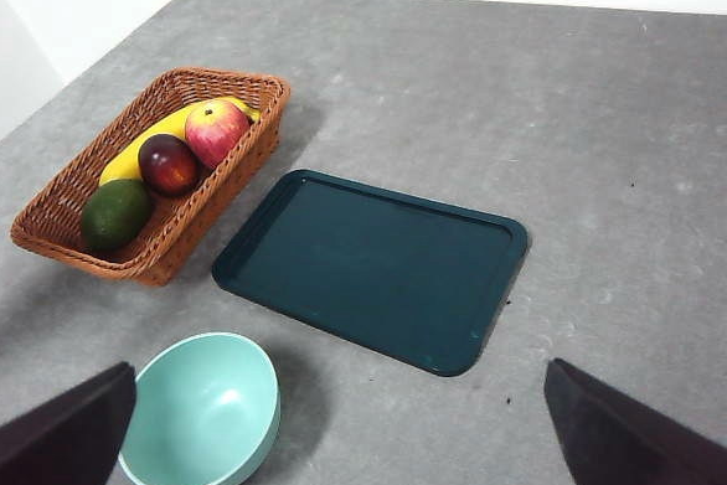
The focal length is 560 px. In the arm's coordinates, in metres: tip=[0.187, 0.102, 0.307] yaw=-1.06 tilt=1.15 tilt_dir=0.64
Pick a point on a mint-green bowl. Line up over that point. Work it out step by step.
Mint-green bowl: at (200, 413)
Spot straight below the gripper: below the image
Gap right in the image: about -0.186 m
Gap up in the image: about 0.145 m
Image right, in the arm's axes = (cos(yaw), sin(yaw)) = (cos(-1.06), sin(-1.06)) = (0.489, -0.872)
Image up, in the arm's axes = (-sin(yaw), cos(yaw)) = (0.872, 0.489)
Move = gap right * image right + gap up * image up = -0.186 * (0.489, -0.872) + 0.145 * (0.872, 0.489) = (0.035, 0.233) m
New position = tip + move = (0.187, 0.102) + (0.035, 0.233) = (0.222, 0.335) m
Length of the move = sqrt(0.035^2 + 0.233^2) = 0.236 m
Lined up to begin with (within 0.02 m)? 0.236 >= 0.02, so no
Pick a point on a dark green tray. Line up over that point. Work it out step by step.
Dark green tray: at (374, 266)
Spot straight below the gripper: below the image
Gap right in the image: about -0.042 m
Gap up in the image: about 0.273 m
Image right, in the arm's axes = (cos(yaw), sin(yaw)) = (cos(-1.06), sin(-1.06)) = (0.489, -0.872)
Image up, in the arm's axes = (-sin(yaw), cos(yaw)) = (0.872, 0.489)
Move = gap right * image right + gap up * image up = -0.042 * (0.489, -0.872) + 0.273 * (0.872, 0.489) = (0.218, 0.170) m
New position = tip + move = (0.187, 0.102) + (0.218, 0.170) = (0.405, 0.272) m
Length of the move = sqrt(0.218^2 + 0.170^2) = 0.276 m
Lined up to begin with (within 0.02 m)? 0.276 >= 0.02, so no
